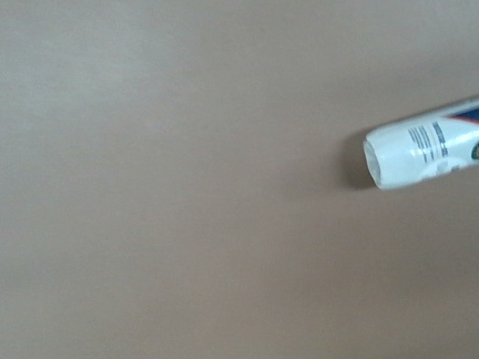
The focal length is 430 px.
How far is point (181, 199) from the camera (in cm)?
55.6
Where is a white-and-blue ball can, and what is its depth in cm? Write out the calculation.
Position in the image: (466, 134)
Opposite edges: (457, 104), (475, 164)
Size in pixels = √((475 − 457)² + (164 − 104)²) = 63 px
Real size ≈ 7.3 cm
Depth = focal length × real size / size in pixels = 430 × 7.3 / 63 = 49.8 cm
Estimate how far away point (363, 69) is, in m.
0.514
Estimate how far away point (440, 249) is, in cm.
60.3
